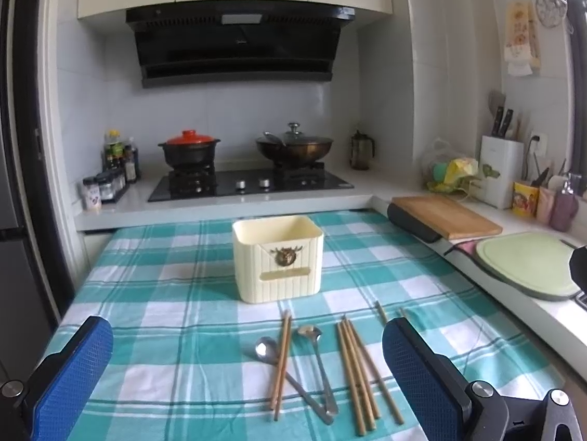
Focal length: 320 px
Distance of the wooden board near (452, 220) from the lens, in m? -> 0.742 metres
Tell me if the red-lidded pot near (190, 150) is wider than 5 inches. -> Yes
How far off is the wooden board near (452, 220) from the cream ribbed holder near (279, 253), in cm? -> 53.3 centimetres
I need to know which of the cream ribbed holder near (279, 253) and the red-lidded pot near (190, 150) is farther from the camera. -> The red-lidded pot
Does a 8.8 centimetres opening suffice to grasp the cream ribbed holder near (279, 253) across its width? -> No
